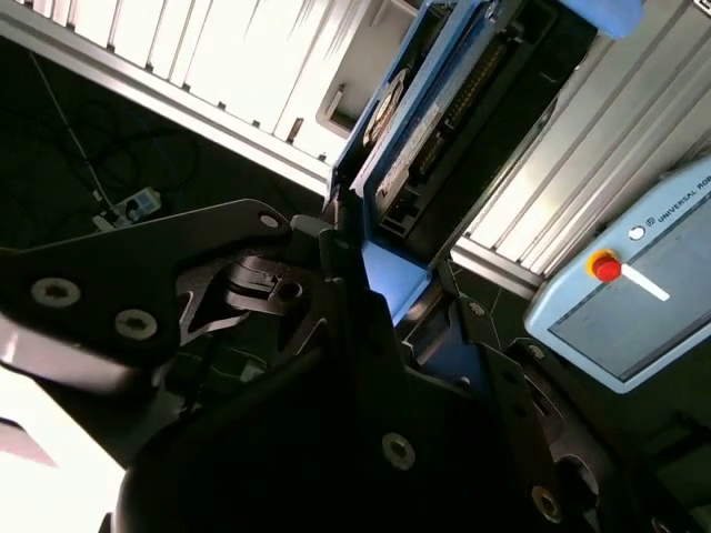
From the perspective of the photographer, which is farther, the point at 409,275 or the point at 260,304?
the point at 409,275

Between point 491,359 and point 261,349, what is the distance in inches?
63.01

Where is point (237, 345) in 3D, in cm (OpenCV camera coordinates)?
(-43.1, 30.2, 162.2)

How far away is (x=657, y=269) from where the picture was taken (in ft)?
1.709

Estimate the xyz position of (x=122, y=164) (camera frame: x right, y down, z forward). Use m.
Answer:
(-0.695, -0.299, 1.313)

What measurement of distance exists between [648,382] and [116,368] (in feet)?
6.947

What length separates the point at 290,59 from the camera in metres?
0.442

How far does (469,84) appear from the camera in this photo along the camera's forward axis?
0.114 metres

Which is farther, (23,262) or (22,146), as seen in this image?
(22,146)

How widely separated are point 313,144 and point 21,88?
1.202m

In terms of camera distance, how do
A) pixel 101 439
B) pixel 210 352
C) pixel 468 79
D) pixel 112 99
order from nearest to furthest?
pixel 101 439
pixel 468 79
pixel 112 99
pixel 210 352

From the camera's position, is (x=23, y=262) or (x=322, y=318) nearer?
(x=23, y=262)

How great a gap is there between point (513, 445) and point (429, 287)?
0.205ft

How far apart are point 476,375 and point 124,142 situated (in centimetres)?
142.9

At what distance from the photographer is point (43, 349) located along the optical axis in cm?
6.1

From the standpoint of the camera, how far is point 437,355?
11.8 centimetres

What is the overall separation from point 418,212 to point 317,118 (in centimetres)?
36.9

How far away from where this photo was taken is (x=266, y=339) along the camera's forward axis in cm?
160.3

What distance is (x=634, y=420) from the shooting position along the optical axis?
6.037ft

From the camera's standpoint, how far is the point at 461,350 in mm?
109

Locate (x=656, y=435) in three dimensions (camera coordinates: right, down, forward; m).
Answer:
(1.309, 0.744, 1.882)

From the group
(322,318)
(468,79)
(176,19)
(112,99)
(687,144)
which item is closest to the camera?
(322,318)

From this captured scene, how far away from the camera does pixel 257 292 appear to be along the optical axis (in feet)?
0.348
